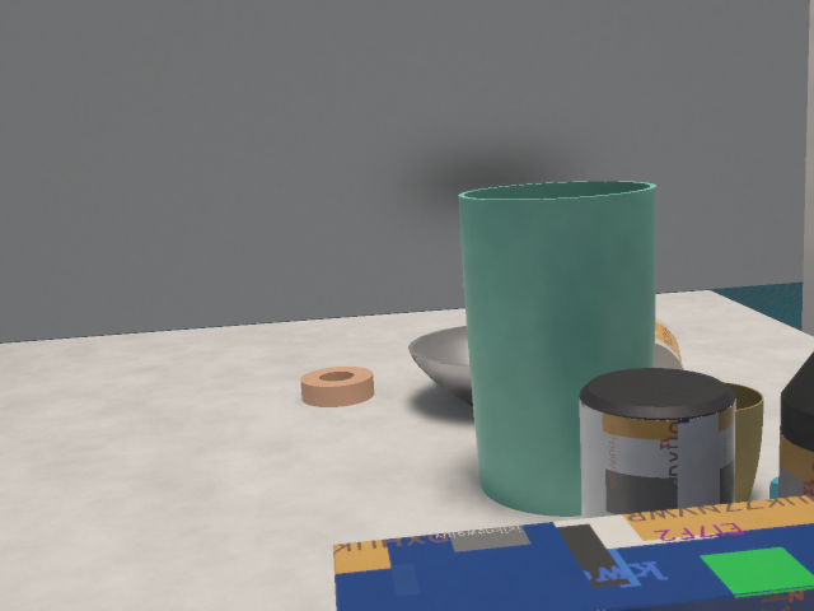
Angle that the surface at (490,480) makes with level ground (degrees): 87
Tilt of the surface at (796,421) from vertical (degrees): 0
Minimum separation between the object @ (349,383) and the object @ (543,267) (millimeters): 194
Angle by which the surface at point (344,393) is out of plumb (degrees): 0
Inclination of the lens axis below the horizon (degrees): 11
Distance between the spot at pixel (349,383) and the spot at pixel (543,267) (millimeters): 325
